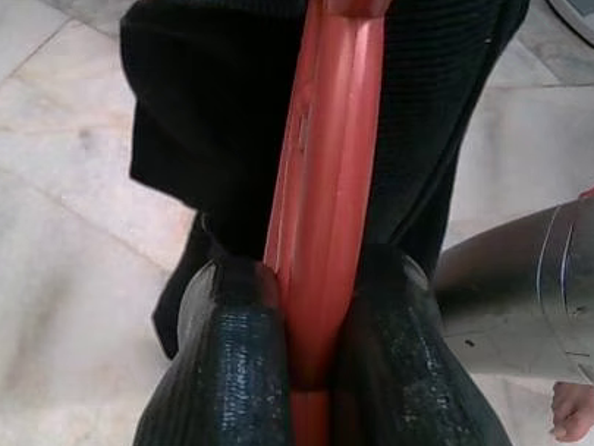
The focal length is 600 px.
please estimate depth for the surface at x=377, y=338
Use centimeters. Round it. 7 centimeters
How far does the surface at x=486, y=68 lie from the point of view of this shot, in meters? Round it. 0.10 meters
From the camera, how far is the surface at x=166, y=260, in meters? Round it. 0.84 meters
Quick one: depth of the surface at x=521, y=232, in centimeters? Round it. 34 centimeters
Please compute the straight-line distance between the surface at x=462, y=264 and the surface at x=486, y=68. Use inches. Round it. 11 inches
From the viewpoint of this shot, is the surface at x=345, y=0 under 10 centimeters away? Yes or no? Yes
